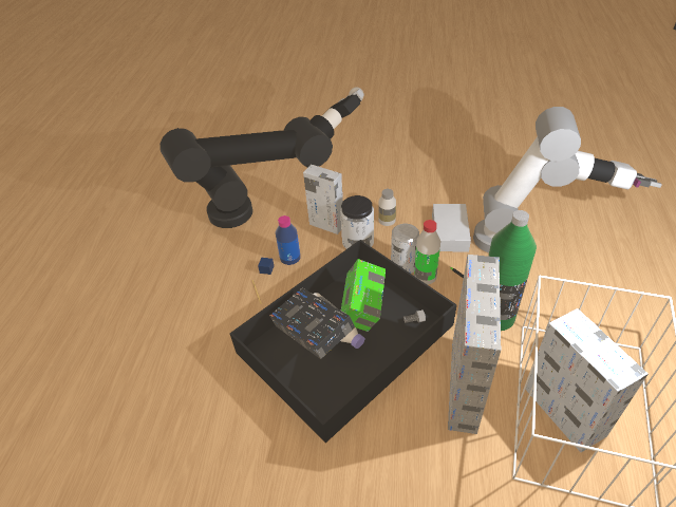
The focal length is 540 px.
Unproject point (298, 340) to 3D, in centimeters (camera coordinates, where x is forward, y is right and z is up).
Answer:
(113.3, -8.3, -18.2)

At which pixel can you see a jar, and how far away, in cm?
[357,221], 134.3 cm

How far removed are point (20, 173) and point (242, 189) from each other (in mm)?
829

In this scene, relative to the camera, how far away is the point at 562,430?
1.05 meters

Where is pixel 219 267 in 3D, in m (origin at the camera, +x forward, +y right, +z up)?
(1.414, -0.310, -0.037)

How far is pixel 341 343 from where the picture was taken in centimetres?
122.3

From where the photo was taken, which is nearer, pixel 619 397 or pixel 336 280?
pixel 619 397

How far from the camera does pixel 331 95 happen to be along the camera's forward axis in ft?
6.57

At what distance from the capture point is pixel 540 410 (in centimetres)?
108.9

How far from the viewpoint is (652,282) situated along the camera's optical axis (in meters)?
1.30

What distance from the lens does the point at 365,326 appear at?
1188mm

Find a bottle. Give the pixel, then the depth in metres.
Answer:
[427,252], 1.258 metres

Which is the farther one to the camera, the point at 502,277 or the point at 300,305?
the point at 300,305

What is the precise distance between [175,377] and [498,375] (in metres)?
0.69

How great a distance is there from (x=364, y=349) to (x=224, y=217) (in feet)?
1.86

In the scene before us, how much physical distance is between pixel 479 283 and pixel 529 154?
42.3 centimetres

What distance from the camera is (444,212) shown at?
1.46 metres

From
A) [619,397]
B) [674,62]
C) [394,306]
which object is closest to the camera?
[619,397]

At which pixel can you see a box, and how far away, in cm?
(452,226), 141.7 cm

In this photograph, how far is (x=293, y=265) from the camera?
1.41m
